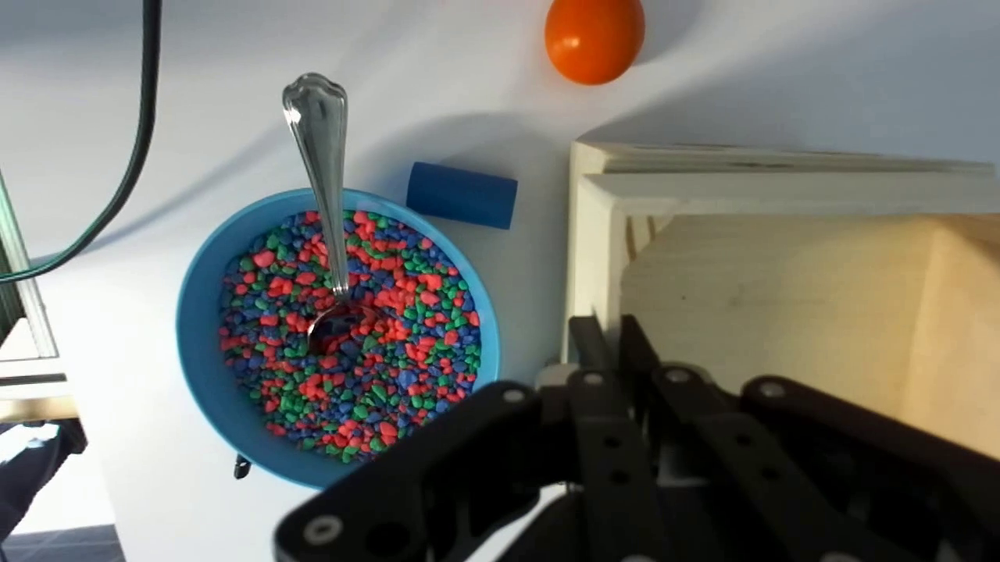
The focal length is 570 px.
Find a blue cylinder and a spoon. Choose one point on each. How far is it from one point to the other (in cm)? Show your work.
Blue cylinder: pixel (462, 195), depth ≈ 32.1 cm
Spoon: pixel (316, 128), depth ≈ 22.8 cm
Gap in the image plane ≈ 5.3 cm
Depth gap = 32.1 − 22.8 = 9.3 cm
Distance = √(gap in the image plane² + depth gap²) = √(5.3² + 9.3²) = 10.7 cm
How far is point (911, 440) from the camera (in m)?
0.103
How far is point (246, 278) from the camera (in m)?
0.317
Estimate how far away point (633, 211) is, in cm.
15.1
